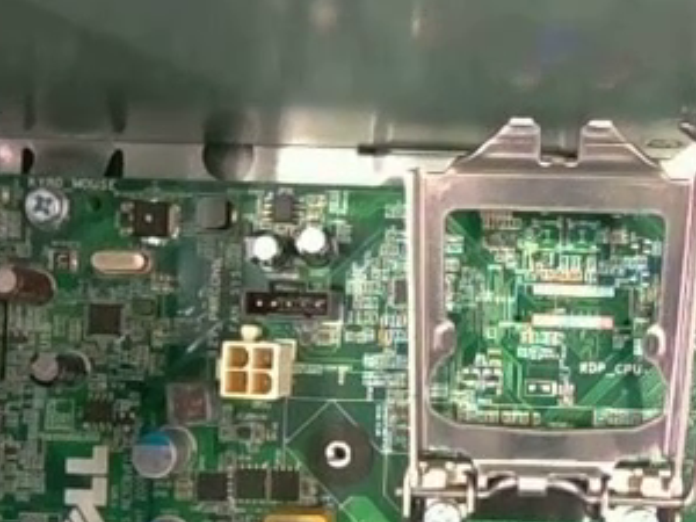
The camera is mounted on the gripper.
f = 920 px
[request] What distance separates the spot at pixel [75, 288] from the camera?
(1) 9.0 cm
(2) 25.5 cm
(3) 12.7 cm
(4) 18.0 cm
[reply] (4) 18.0 cm
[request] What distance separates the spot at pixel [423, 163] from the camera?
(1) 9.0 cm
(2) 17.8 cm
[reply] (2) 17.8 cm
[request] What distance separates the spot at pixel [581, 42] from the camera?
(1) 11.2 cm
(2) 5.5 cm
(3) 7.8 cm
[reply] (1) 11.2 cm
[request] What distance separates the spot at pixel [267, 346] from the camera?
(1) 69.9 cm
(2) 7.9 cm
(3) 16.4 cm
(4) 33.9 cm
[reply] (3) 16.4 cm
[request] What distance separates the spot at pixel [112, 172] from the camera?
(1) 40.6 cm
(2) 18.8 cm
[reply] (2) 18.8 cm
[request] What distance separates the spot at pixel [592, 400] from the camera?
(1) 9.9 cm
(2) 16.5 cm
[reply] (2) 16.5 cm
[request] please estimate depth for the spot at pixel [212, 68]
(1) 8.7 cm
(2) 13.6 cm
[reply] (2) 13.6 cm
